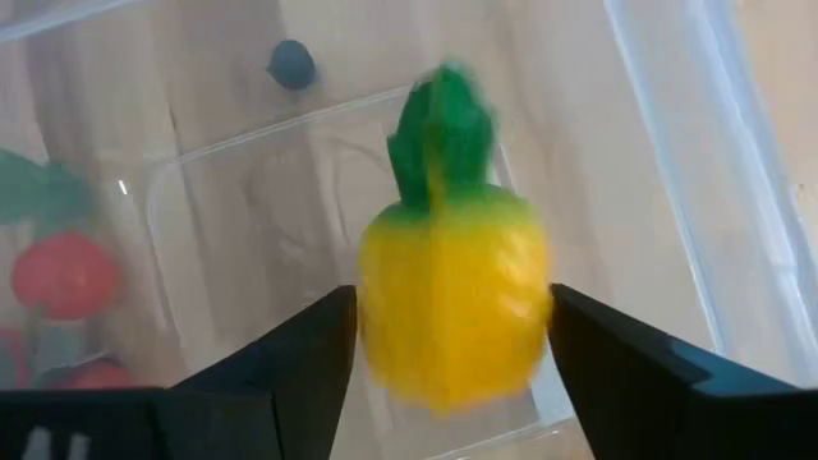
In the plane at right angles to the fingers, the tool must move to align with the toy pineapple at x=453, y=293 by 0.2 cm to the left and 1.4 cm up.
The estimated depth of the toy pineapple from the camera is 8.6 cm.
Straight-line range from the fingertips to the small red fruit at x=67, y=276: 12.9 cm.
